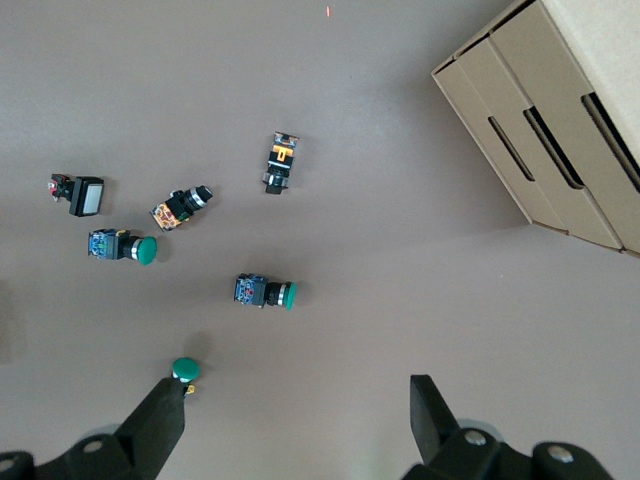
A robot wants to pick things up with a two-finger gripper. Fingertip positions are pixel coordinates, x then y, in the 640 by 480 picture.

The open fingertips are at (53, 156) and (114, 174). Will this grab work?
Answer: No

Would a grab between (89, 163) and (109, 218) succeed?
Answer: No

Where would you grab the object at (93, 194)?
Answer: [[70, 166], [85, 223]]

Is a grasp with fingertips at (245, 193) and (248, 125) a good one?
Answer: No

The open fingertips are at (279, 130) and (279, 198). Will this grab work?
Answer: Yes

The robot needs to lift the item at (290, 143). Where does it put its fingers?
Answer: [[262, 160], [300, 169]]

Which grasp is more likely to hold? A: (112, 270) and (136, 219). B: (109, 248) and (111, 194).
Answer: A

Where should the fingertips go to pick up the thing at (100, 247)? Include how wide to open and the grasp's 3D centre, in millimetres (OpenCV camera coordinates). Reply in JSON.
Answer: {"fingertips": [[125, 262], [127, 222]], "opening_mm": 56, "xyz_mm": [-265, 2, 520]}

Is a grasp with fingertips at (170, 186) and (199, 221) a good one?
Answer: Yes

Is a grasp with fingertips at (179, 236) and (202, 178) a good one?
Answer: Yes

